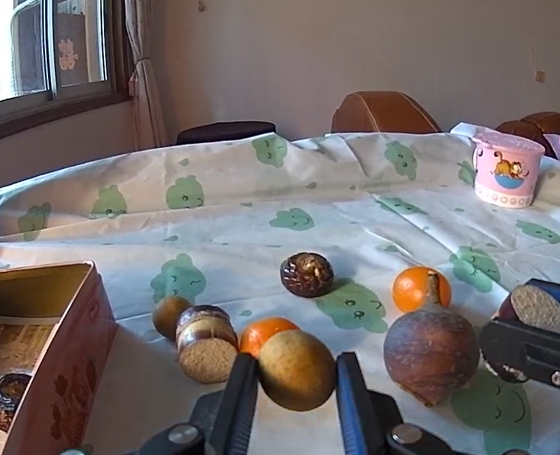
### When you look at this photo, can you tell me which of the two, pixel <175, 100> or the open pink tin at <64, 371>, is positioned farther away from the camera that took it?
Pixel <175, 100>.

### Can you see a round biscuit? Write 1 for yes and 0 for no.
0

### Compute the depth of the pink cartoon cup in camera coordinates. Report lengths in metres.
0.404 m.

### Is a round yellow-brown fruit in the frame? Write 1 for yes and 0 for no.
1

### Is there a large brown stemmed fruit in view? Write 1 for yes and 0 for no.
1

